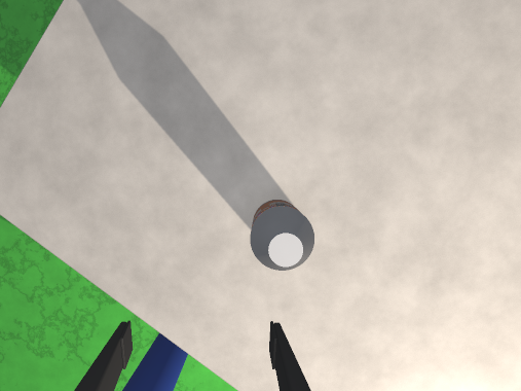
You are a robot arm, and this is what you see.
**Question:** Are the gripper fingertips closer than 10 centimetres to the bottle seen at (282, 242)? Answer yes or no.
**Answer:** No.

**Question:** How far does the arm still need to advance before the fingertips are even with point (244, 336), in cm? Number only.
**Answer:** 31.1

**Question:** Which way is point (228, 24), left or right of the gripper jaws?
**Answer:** right

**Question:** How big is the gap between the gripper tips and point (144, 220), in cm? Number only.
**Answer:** 37.1

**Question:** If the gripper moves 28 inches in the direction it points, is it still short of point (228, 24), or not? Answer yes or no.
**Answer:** No.

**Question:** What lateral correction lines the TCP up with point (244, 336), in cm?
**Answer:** right by 3.8

